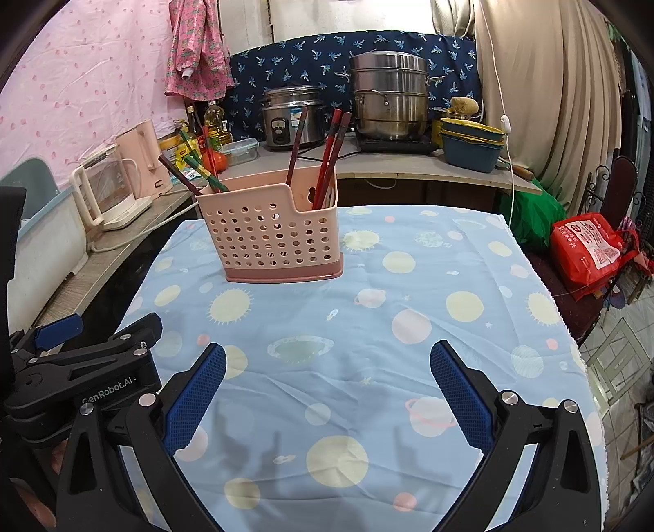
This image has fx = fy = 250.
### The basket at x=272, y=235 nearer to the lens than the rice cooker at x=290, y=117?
yes

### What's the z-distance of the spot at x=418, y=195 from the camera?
76.1 centimeters, roughly.

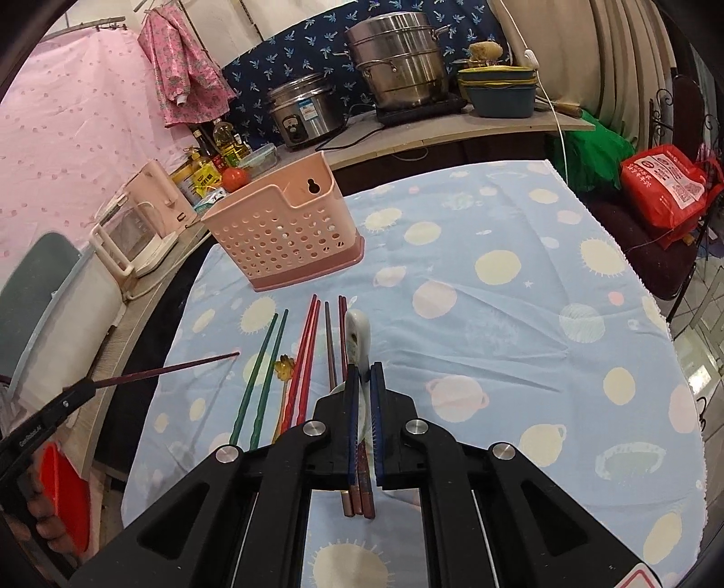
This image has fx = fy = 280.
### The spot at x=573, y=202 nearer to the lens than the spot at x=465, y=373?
no

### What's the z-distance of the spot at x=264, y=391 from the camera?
27.8 centimeters, roughly.

